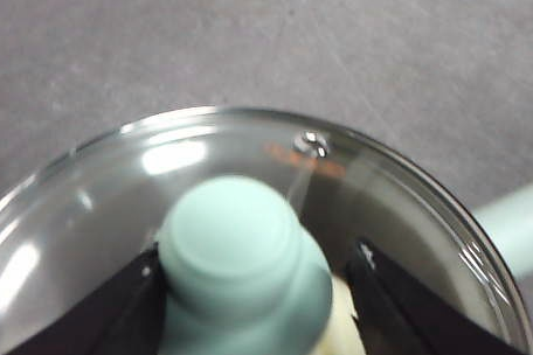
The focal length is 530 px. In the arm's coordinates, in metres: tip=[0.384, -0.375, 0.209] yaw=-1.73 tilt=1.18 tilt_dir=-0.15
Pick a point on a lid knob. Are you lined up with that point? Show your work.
Lid knob: at (243, 276)
Spot straight below the gripper: (265, 257)
Offset right in the image ~ -0.004 m
Offset up in the image ~ -0.011 m
Image right, in the arm's axes = (cos(yaw), sin(yaw)) = (cos(-1.73), sin(-1.73)) = (-0.159, -0.987)
Image up, in the arm's axes = (-sin(yaw), cos(yaw)) = (0.987, -0.159)
Move = offset right * image right + offset up * image up = -0.004 * (-0.159, -0.987) + (-0.011) * (0.987, -0.159) = (-0.010, 0.006) m
Target = tip + move = (0.384, -0.375) + (-0.010, 0.006) = (0.374, -0.369) m
Distance to move = sqrt((-0.010)**2 + 0.006**2) = 0.012 m
Lined up (within 0.02 m)? 0.012 < 0.02, so yes
